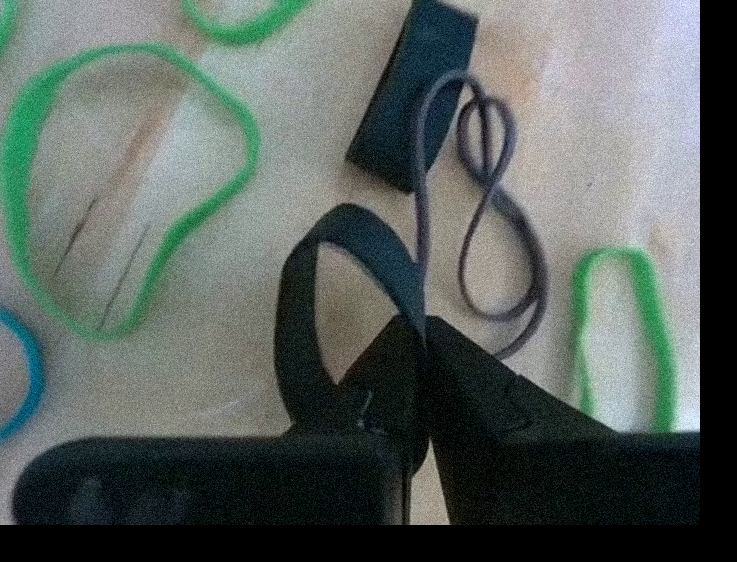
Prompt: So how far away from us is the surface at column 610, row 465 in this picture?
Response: 1.4 inches

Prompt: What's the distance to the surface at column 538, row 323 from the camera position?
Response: 5.1 inches

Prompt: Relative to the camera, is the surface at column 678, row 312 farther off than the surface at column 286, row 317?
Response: Yep

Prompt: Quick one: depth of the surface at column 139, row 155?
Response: 4.4 inches

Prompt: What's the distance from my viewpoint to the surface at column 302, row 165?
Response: 4.8 inches

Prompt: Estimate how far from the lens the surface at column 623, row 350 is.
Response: 5.4 inches

